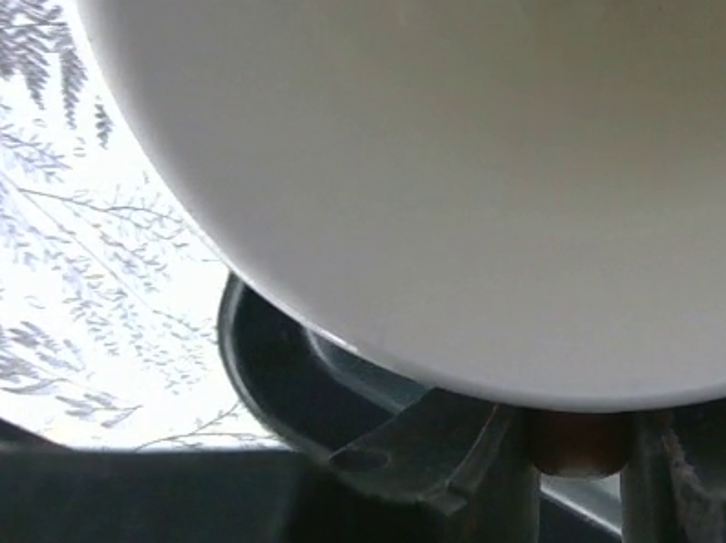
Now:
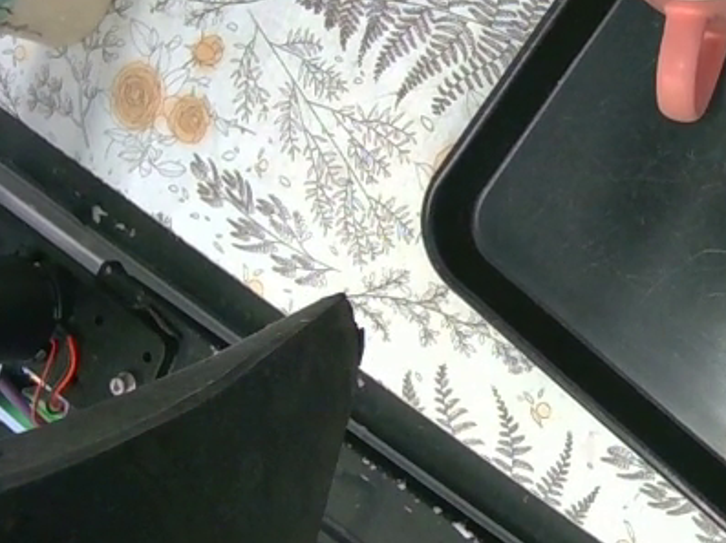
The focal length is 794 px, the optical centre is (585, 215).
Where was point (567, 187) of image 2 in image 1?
hidden
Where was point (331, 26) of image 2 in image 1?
[10, 74]
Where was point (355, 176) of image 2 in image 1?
[127, 285]
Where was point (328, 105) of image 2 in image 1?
[51, 191]
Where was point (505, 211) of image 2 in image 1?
hidden
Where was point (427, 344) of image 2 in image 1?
hidden
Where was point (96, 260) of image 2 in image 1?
out of view
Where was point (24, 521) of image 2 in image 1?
on the gripper
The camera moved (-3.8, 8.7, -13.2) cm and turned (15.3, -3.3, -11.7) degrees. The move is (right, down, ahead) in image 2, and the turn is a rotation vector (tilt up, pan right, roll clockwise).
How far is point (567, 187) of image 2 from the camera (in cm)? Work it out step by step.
Same point in image 1: hidden, so can't triangulate
Estimated depth ≈ 37.2 cm
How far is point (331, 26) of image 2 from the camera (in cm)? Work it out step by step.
Same point in image 1: (10, 74)
Lens distortion: too large to triangulate
Estimated depth ≈ 41.1 cm
